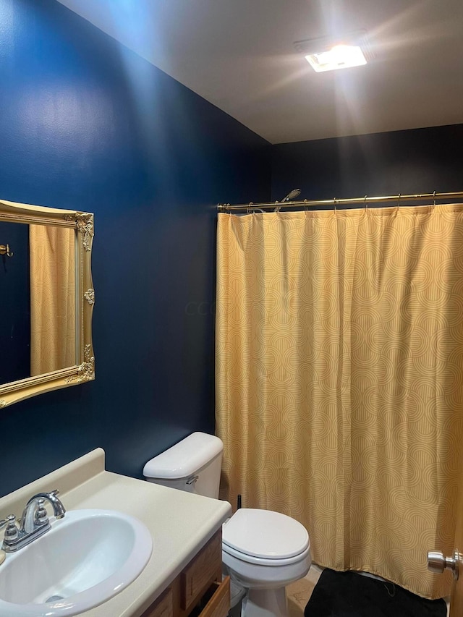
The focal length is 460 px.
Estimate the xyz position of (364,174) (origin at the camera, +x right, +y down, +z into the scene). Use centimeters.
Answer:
(84, -84, 287)

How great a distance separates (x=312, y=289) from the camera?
7.49 ft

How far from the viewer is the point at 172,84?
78.6 inches

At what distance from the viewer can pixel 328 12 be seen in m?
1.43

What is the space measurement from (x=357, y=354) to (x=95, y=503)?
1.37 metres

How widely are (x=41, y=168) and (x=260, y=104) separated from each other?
130 centimetres

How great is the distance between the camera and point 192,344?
226 centimetres

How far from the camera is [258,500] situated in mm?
2504

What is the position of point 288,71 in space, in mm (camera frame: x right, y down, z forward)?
(235, -981, 1883)

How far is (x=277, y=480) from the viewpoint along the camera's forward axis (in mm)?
2457

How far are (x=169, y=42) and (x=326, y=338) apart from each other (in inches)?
57.2

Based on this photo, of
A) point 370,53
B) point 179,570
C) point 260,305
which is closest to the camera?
point 179,570

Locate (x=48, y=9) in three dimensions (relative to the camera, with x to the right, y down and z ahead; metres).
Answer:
(-0.56, -0.91, 1.38)

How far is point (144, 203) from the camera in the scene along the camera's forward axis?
1.85m

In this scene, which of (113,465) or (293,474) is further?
(293,474)

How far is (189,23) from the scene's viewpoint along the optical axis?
1.52m

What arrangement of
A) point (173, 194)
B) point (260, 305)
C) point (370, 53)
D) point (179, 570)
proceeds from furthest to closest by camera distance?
point (260, 305) > point (173, 194) > point (370, 53) > point (179, 570)

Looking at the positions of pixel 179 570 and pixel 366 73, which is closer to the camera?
pixel 179 570

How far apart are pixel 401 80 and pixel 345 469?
1.83 metres

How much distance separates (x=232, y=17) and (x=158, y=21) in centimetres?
25

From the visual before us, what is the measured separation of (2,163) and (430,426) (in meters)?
2.03

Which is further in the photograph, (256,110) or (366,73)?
(256,110)

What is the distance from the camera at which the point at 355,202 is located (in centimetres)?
215
